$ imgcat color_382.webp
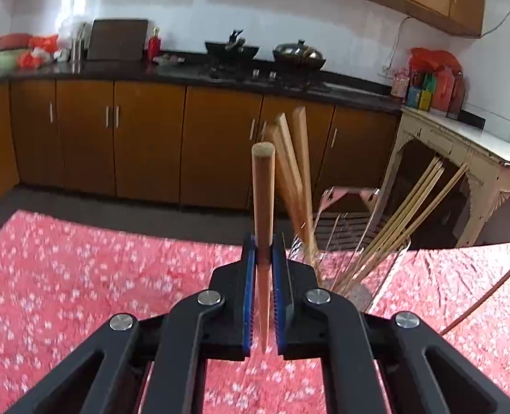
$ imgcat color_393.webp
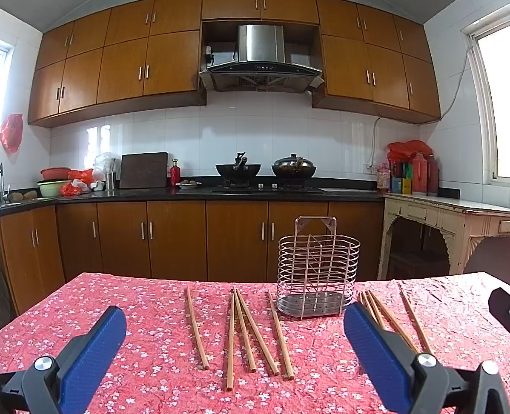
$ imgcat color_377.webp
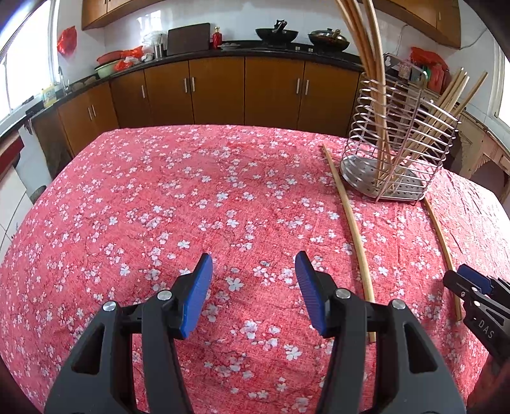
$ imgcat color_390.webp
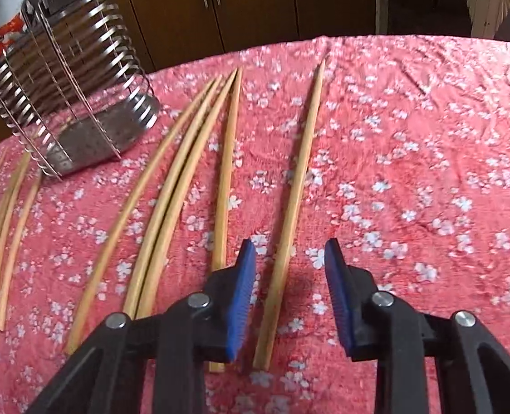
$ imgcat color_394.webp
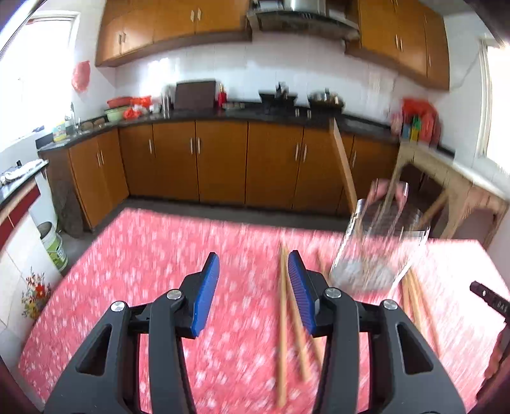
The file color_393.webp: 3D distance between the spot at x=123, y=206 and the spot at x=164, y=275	52.2 centimetres
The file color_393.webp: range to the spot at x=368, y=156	214.0 centimetres
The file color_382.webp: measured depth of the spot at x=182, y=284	37.9 centimetres
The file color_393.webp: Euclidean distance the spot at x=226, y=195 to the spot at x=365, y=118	147.1 centimetres
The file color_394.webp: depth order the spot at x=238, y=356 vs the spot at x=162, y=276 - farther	The spot at x=162, y=276
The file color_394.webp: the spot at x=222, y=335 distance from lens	21.4 centimetres
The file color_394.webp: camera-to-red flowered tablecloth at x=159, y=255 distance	32.6 centimetres
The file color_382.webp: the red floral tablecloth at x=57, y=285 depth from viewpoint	31.4 centimetres
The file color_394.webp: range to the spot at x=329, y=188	142.0 centimetres
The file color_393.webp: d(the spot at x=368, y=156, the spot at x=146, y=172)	188.2 centimetres
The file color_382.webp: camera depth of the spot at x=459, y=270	47.1 centimetres
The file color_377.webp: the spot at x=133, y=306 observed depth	6.9 centimetres
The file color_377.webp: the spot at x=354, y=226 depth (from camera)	16.5 centimetres
